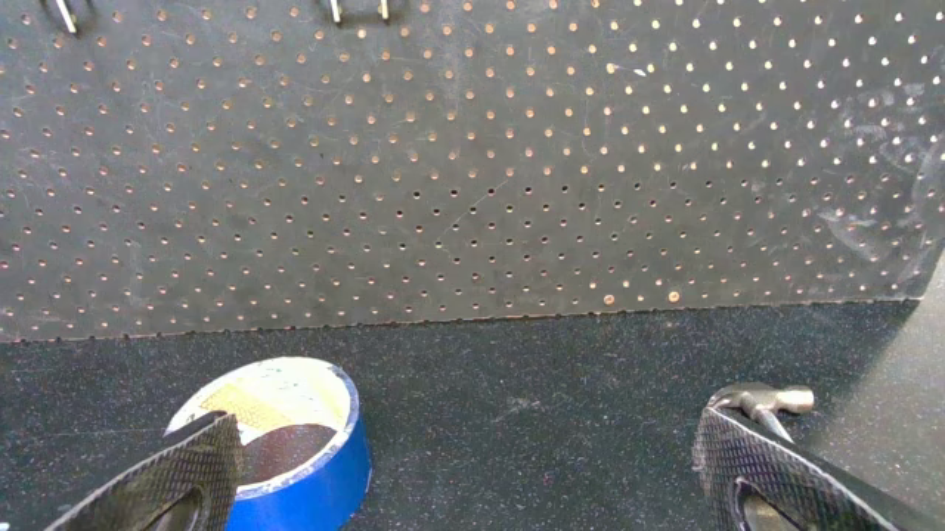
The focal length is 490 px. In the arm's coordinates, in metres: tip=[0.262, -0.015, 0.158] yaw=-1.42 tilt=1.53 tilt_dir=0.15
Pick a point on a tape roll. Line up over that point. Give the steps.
Tape roll: at (288, 429)
Where the gripper would land: below the picture
Error right in the picture ≈ -0.116 m
Error up in the picture ≈ 0.129 m
Picture right, in the arm's axes = (cos(yaw), sin(yaw)) = (cos(-1.42), sin(-1.42)) = (0.150, -0.989)
Picture up, in the arm's axes = (-sin(yaw), cos(yaw)) = (0.989, 0.150)
Move = error right · picture right + error up · picture up = -0.116 · (0.150, -0.989) + 0.129 · (0.989, 0.150) = (0.110, 0.134) m
Target = tip + move = (0.262, -0.015) + (0.110, 0.134) = (0.372, 0.119) m
Length of the move = √(0.110² + 0.134²) = 0.173 m
Lined up to begin with (within 0.02 m)? 0.173 ≥ 0.02, so no
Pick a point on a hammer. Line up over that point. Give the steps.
Hammer: at (761, 401)
Where the gripper would land: below the picture
Error right in the picture ≈ 0.167 m
Error up in the picture ≈ 0.141 m
Picture right, in the arm's axes = (cos(yaw), sin(yaw)) = (cos(-1.42), sin(-1.42)) = (0.150, -0.989)
Picture up, in the arm's axes = (-sin(yaw), cos(yaw)) = (0.989, 0.150)
Move = error right · picture right + error up · picture up = 0.167 · (0.150, -0.989) + 0.141 · (0.989, 0.150) = (0.164, -0.144) m
Target = tip + move = (0.262, -0.015) + (0.164, -0.144) = (0.426, -0.159) m
Length of the move = √(0.164² + (-0.144)²) = 0.218 m
Lined up to begin with (within 0.02 m)? 0.218 ≥ 0.02, so no
